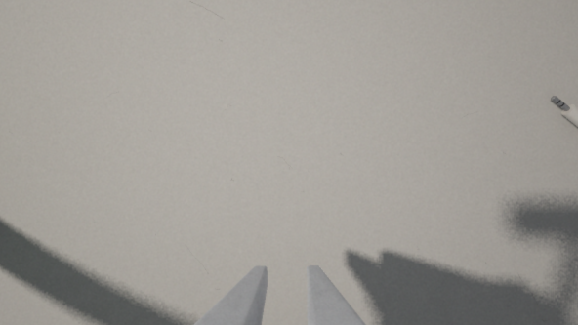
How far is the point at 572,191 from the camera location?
0.249m

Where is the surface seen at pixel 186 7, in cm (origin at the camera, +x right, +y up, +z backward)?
(-7.2, 10.9, -24.5)

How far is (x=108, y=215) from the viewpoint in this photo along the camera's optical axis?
11.28 inches

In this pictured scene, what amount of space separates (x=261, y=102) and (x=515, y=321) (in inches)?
10.31

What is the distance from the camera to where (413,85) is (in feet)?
0.796

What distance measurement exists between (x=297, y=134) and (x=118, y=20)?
0.500 feet

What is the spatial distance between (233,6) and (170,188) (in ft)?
0.476

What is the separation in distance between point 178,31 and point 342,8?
0.117 metres

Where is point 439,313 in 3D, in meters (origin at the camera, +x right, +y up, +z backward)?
(0.121, -0.121, -0.280)

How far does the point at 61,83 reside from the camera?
265 millimetres

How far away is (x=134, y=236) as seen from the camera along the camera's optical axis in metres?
0.289

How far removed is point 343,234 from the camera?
27.2 cm

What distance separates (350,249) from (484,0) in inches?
7.79

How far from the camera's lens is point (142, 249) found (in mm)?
291

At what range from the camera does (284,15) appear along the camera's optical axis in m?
0.240

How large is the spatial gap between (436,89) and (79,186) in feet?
0.932

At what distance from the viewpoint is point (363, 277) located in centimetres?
27.9

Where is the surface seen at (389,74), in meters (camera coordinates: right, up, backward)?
(0.070, 0.061, -0.242)
